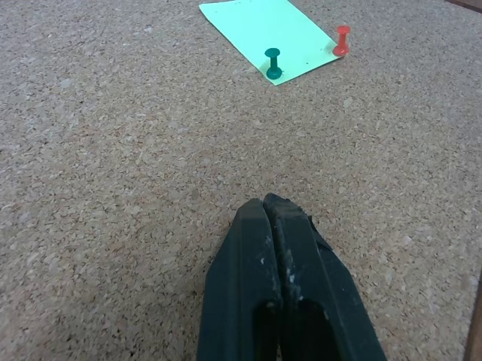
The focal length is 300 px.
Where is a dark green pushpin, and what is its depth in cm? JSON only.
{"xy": [273, 63], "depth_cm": 14.0}
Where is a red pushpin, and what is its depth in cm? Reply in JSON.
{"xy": [340, 39], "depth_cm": 14.8}
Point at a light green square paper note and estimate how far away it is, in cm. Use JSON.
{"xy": [267, 34], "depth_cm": 16.2}
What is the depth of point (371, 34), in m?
0.173
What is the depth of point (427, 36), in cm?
17.6
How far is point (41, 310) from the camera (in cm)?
8.4
